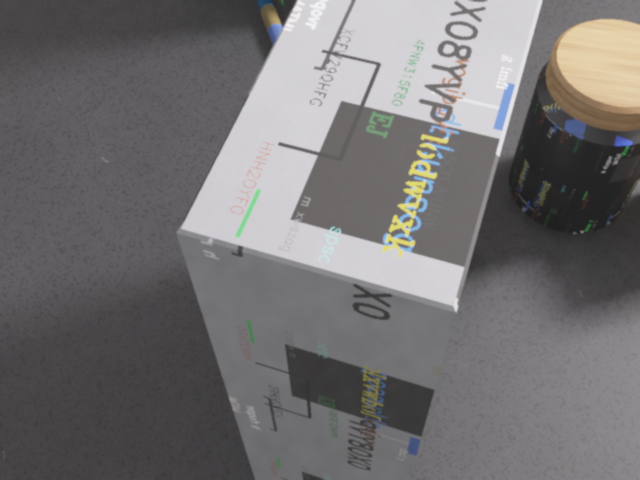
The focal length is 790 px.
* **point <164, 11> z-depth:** 19.9 inches
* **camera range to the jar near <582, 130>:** 13.6 inches
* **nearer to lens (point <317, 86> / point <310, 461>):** Point <317, 86>
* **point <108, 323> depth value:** 15.2 inches
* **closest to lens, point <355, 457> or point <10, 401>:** Point <355, 457>
